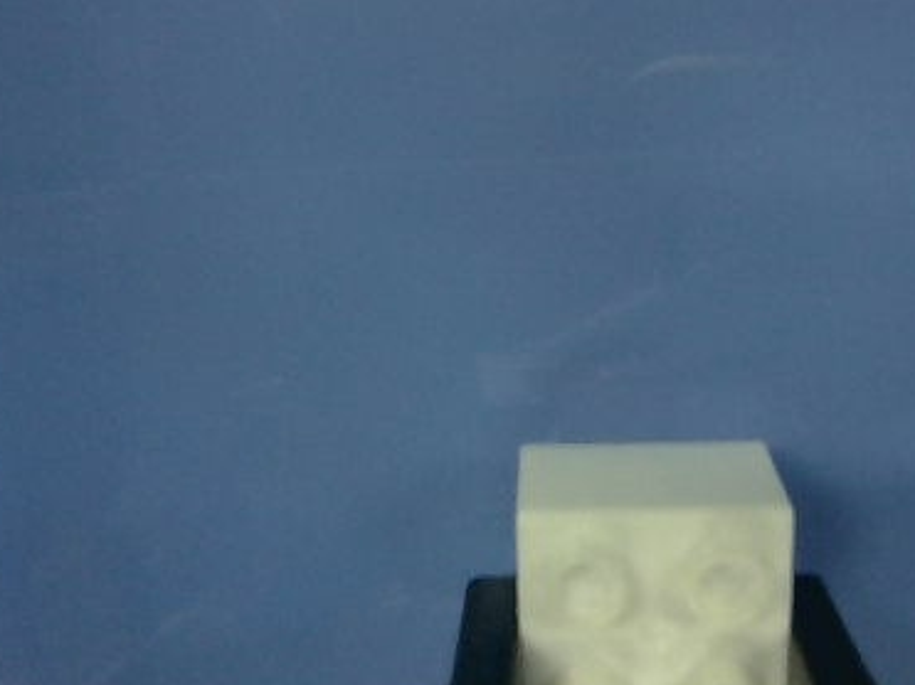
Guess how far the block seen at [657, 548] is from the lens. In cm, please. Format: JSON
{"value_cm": 13.0}
